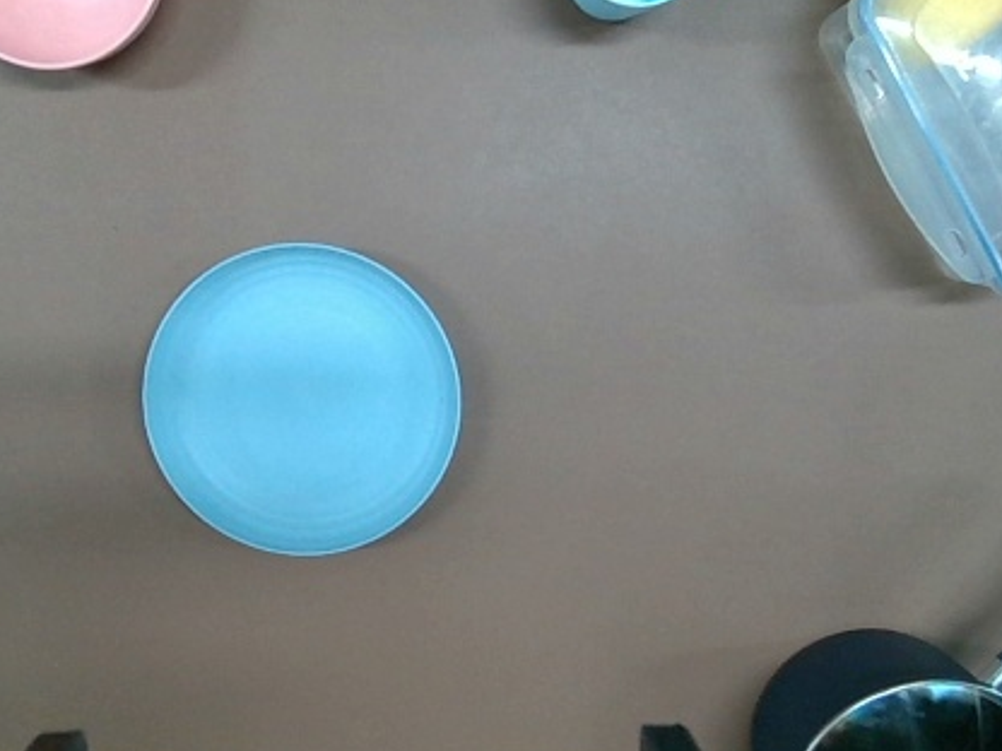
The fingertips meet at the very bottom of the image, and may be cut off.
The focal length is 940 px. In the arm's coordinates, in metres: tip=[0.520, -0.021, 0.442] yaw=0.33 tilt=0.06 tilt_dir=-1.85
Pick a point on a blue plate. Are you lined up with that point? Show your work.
Blue plate: at (304, 383)
Spot straight below the gripper: (430, 381)
Error right in the image ~ -0.081 m
Error up in the image ~ -0.001 m
Image right, in the arm's axes = (cos(yaw), sin(yaw)) = (cos(0.33), sin(0.33)) = (0.946, 0.324)
Image up, in the arm's axes = (-sin(yaw), cos(yaw)) = (-0.324, 0.946)
Move = error right * image right + error up * image up = -0.081 * (0.946, 0.324) + (-0.001) * (-0.324, 0.946) = (-0.076, -0.027) m
Goal = tip + move = (0.520, -0.021) + (-0.076, -0.027) = (0.444, -0.048) m
Distance to move = sqrt((-0.076)**2 + (-0.027)**2) = 0.081 m
Lined up (within 0.02 m)? 0.081 >= 0.02, so no
